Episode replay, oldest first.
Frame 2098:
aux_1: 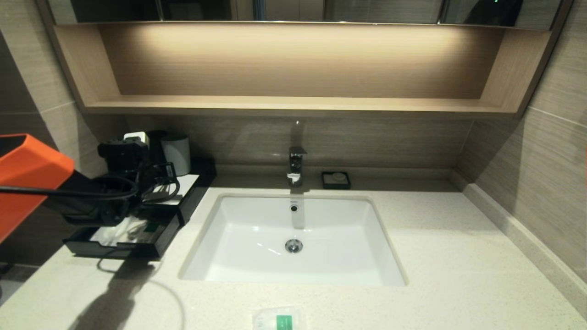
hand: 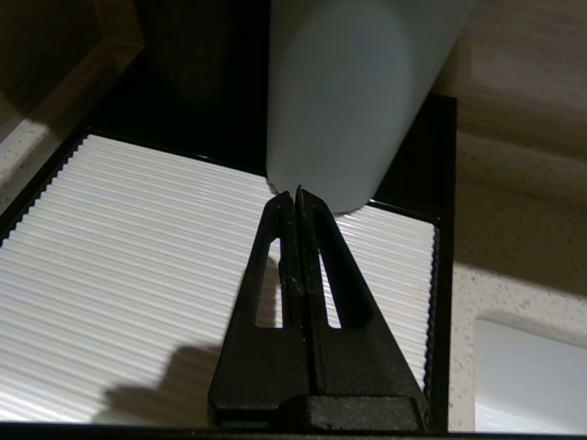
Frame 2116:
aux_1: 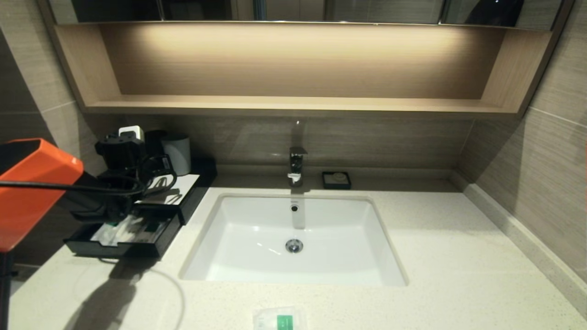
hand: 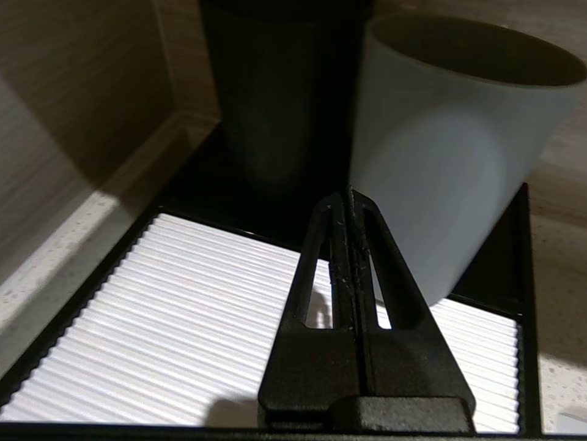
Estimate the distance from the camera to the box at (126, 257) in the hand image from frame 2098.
175 mm
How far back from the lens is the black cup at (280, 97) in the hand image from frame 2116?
168 mm
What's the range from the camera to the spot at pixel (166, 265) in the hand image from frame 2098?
175 mm
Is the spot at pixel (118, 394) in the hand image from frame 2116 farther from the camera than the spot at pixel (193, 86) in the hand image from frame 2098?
No
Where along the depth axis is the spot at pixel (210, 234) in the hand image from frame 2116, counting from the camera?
216 mm
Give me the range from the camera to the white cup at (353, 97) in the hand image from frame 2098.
146 mm
